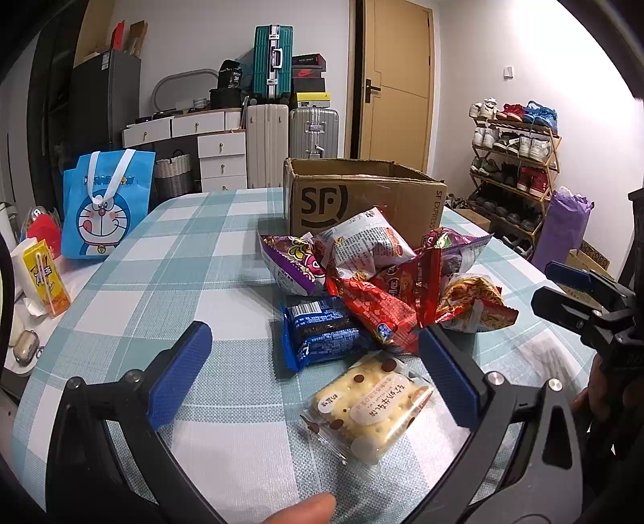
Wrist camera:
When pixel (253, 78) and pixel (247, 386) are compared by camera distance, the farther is pixel (253, 78).
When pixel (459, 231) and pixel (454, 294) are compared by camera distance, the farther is pixel (459, 231).
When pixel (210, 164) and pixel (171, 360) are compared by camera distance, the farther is pixel (210, 164).
